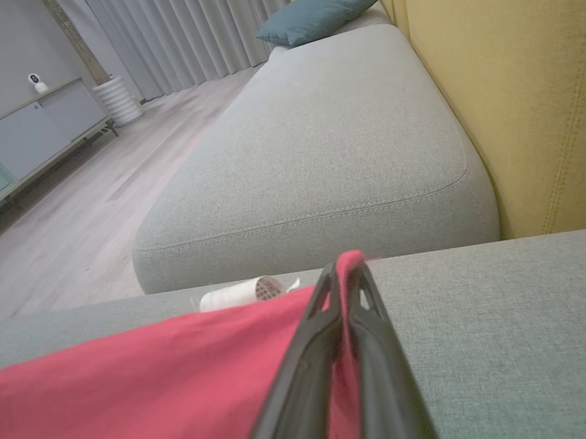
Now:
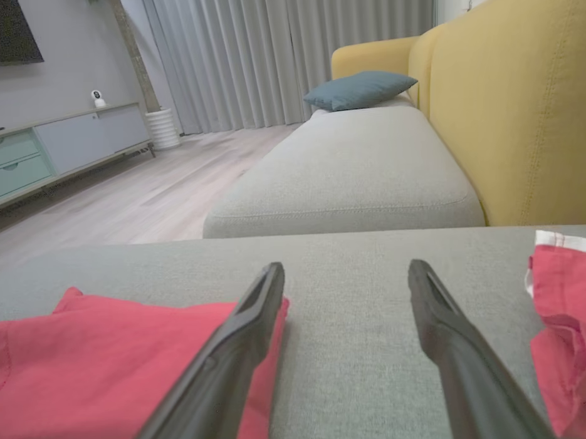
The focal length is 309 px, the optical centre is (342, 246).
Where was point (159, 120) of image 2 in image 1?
[111, 92]
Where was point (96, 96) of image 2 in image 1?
[34, 80]
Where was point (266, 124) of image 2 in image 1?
[230, 70]
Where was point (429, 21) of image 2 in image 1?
out of view
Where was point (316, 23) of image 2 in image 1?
out of view
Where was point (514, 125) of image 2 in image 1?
[535, 59]
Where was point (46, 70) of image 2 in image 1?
out of view
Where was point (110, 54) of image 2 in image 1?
[36, 26]
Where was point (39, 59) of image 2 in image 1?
out of view
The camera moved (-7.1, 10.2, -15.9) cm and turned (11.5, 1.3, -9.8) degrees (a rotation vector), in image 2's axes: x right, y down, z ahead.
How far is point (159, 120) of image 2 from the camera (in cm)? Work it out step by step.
In image 1: (111, 92)
Lens distortion: too large to triangulate
Depth by eye ≈ 298.7 cm
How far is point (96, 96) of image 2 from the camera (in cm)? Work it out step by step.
In image 1: (34, 80)
Lens distortion: too large to triangulate
Depth by eye ≈ 255.5 cm
